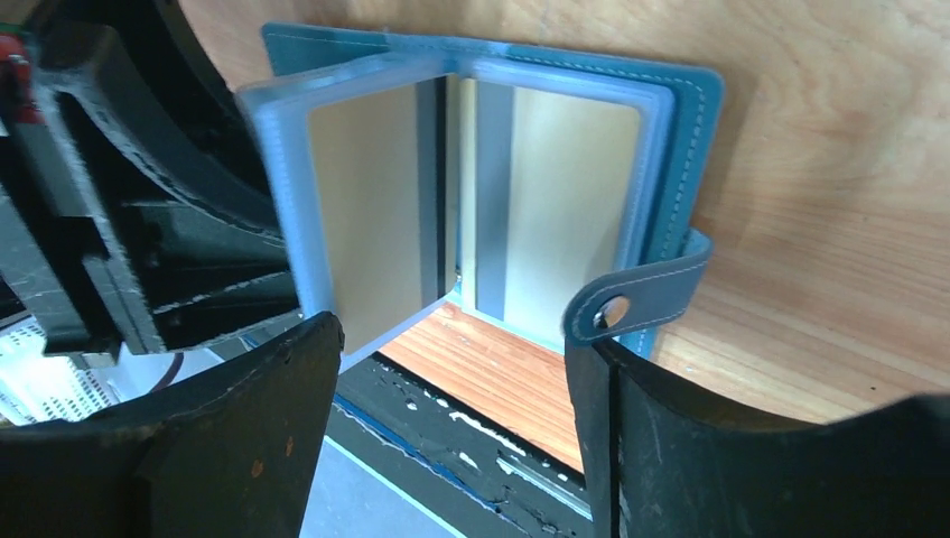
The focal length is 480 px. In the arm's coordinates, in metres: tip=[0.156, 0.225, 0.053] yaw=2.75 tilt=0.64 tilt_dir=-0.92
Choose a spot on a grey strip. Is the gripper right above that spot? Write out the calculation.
Grey strip: at (496, 95)
Spot straight below the gripper: (502, 275)
Gap right in the picture: about -0.004 m
Gap up in the picture: about 0.062 m
Picture right, in the arm's axes = (cos(yaw), sin(yaw)) = (cos(2.75), sin(2.75)) = (-0.924, 0.382)
Picture up, in the arm's axes = (-sin(yaw), cos(yaw)) = (-0.382, -0.924)
Move = gap right * picture right + gap up * picture up = -0.004 * (-0.924, 0.382) + 0.062 * (-0.382, -0.924) = (-0.020, -0.059) m
Target = tip + move = (0.156, 0.225) + (-0.020, -0.059) = (0.136, 0.166) m
Distance to move = sqrt((-0.020)^2 + (-0.059)^2) = 0.062 m
Lined up (within 0.02 m)? 0.062 >= 0.02, so no
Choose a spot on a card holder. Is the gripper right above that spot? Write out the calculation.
Card holder: at (483, 165)
Spot straight below the gripper: (502, 275)
Gap right in the picture: about -0.009 m
Gap up in the picture: about 0.040 m
Picture right, in the arm's axes = (cos(yaw), sin(yaw)) = (cos(2.75), sin(2.75)) = (-0.924, 0.382)
Picture up, in the arm's axes = (-sin(yaw), cos(yaw)) = (-0.382, -0.924)
Move = gap right * picture right + gap up * picture up = -0.009 * (-0.924, 0.382) + 0.040 * (-0.382, -0.924) = (-0.007, -0.040) m
Target = tip + move = (0.156, 0.225) + (-0.007, -0.040) = (0.149, 0.185) m
Distance to move = sqrt((-0.007)^2 + (-0.040)^2) = 0.041 m
Lined up (within 0.02 m)? 0.041 >= 0.02, so no
